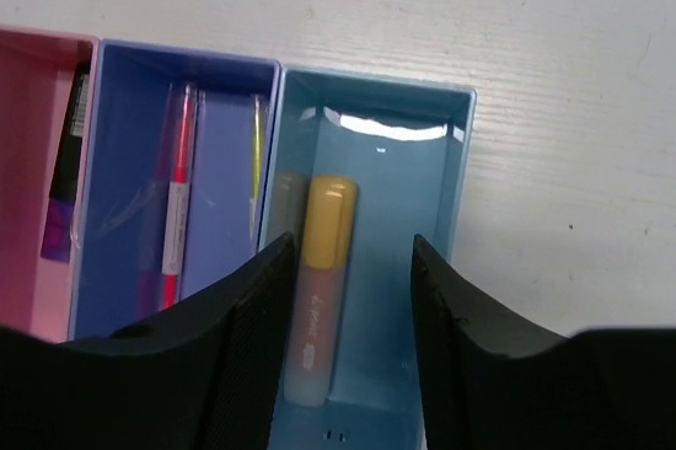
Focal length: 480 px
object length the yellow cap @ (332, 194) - 45 mm.
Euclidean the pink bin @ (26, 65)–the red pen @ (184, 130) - 85 mm.
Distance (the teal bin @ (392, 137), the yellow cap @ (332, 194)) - 44 mm.
